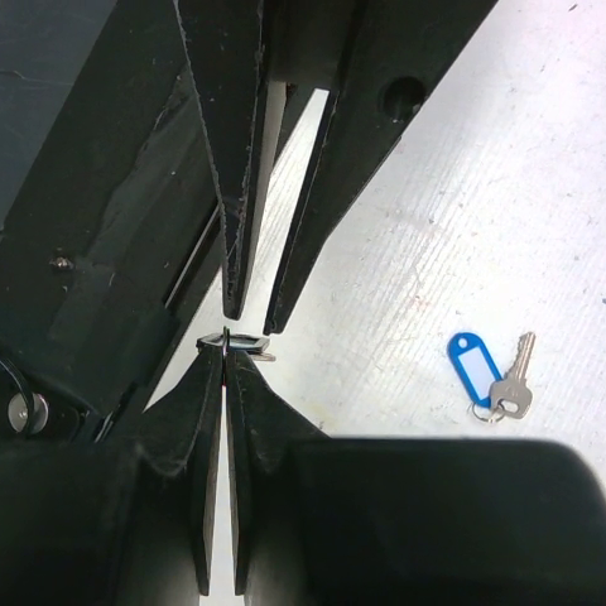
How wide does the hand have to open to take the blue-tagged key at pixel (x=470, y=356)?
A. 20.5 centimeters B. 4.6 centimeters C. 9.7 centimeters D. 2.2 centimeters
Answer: D
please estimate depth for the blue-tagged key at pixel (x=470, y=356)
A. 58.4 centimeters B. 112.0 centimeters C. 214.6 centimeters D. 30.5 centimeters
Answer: D
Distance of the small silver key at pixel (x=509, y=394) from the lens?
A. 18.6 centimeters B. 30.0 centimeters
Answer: B
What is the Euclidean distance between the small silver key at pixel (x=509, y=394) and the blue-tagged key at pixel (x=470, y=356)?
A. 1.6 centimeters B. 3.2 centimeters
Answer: B
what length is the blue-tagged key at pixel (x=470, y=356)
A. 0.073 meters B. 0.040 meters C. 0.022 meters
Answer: B
